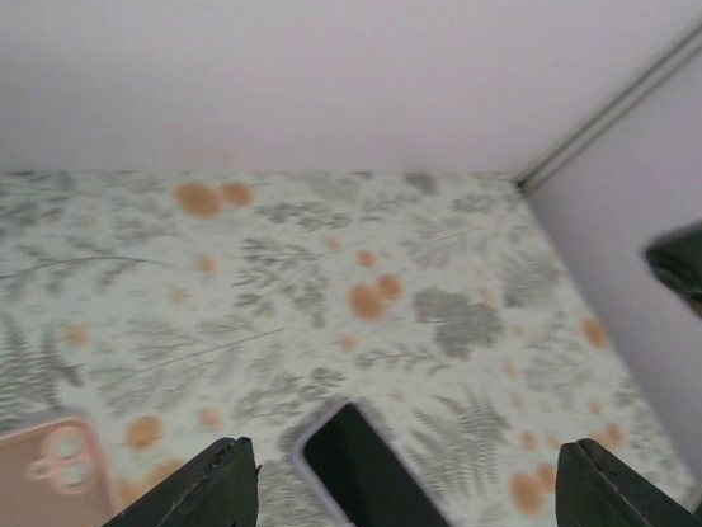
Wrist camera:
**What's the camera depth reading for the point at 243,503? Roughly is fine. Use a full sentence.**
The point at 243,503 sits 9 cm from the camera.

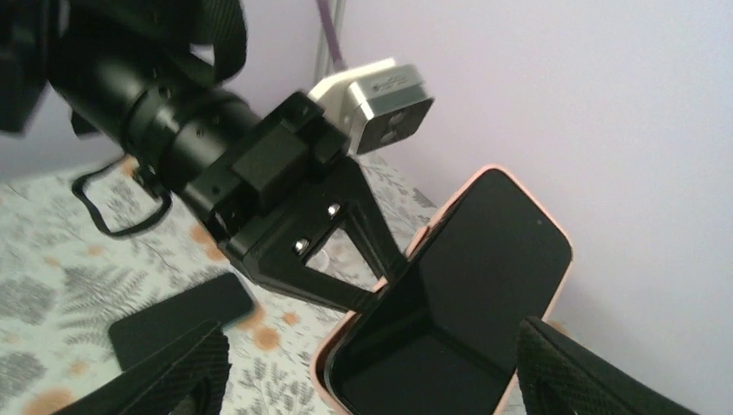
**What's the camera depth reading for the point at 460,21? Roughly is fine. Use a full sentence.**
The point at 460,21 sits 54 cm from the camera.

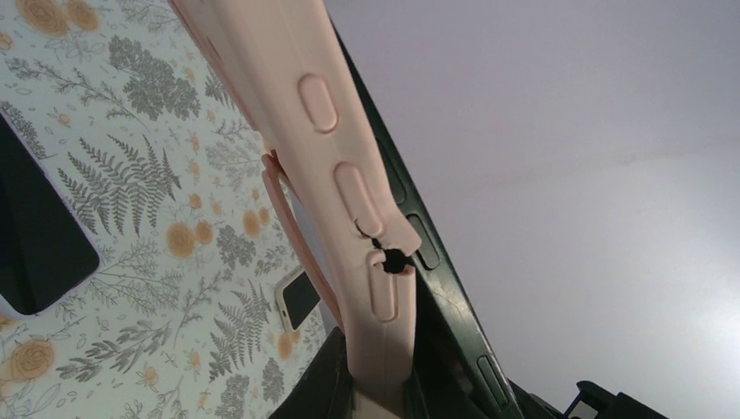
**What's the camera depth reading for the point at 118,282? Roughly is fine. Use a full sentence.**
The point at 118,282 sits 34 cm from the camera.

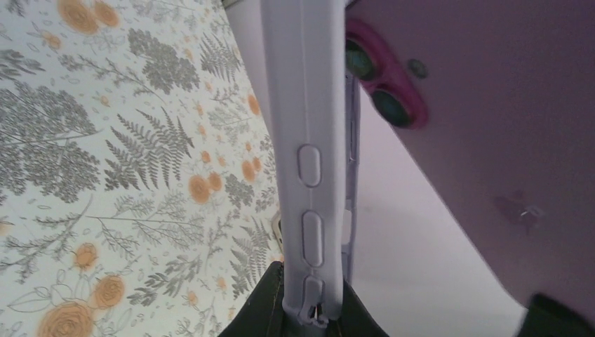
**What's the camera depth reading for the point at 413,270? Roughly is fine. Use a full sentence.**
The point at 413,270 sits 73 cm from the camera.

